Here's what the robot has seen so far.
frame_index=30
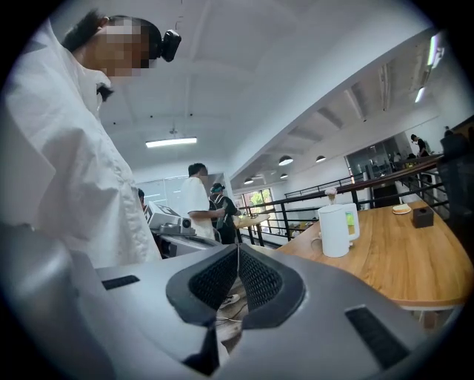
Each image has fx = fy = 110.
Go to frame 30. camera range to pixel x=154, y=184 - 3.06 m
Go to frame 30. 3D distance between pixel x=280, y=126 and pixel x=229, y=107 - 1.85 m
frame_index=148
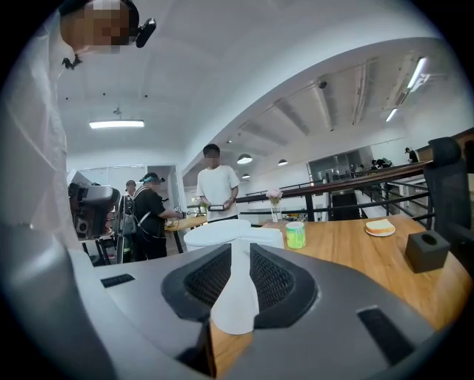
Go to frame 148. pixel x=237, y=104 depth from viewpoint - 1.44 m
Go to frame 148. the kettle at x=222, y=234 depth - 0.18 m
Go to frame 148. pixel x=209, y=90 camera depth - 2.02 m
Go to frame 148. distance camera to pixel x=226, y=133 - 1.86 m
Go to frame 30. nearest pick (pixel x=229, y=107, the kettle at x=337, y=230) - the kettle at x=337, y=230
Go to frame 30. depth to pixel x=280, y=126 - 1.76 m
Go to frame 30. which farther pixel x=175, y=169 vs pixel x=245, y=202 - pixel x=245, y=202
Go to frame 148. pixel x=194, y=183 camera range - 5.27 m
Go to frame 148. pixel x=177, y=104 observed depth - 2.36 m
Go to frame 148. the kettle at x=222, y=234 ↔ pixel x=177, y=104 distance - 3.59 m
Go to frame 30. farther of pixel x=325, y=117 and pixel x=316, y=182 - pixel x=316, y=182
